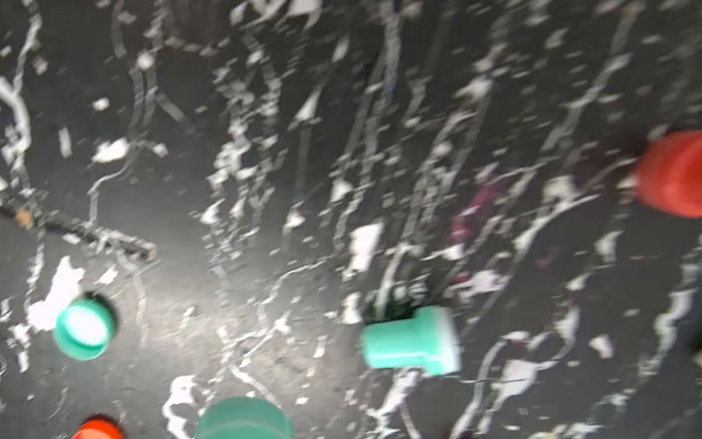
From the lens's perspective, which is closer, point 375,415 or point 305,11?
point 305,11

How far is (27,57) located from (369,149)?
139 millimetres

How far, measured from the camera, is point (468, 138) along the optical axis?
17.6 cm

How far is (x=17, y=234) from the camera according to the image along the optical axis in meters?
0.157

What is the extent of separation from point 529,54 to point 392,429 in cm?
15.7

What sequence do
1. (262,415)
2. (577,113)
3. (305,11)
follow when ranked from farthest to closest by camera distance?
(577,113) → (305,11) → (262,415)

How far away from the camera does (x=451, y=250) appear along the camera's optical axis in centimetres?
18.5

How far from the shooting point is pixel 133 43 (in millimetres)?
150

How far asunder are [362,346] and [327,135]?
89mm

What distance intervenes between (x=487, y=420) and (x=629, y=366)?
0.061 m

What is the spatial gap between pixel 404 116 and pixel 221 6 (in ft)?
0.253

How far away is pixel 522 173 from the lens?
181 millimetres

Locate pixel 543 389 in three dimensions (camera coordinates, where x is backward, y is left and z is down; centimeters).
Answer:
(-20.6, -8.5, 7.4)

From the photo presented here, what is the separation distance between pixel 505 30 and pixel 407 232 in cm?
7.2

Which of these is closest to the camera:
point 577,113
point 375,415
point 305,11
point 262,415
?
point 262,415

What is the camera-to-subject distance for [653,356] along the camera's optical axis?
0.679ft

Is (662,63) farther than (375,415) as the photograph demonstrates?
No

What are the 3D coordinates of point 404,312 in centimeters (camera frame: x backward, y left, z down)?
(-18.9, -2.2, 3.9)

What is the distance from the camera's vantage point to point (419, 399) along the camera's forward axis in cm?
20.0

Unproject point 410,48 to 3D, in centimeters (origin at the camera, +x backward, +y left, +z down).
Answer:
(-16.5, -1.8, -5.6)

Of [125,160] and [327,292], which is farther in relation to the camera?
[327,292]

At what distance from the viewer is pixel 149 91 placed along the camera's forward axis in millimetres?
154

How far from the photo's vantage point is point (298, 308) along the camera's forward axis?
182 mm
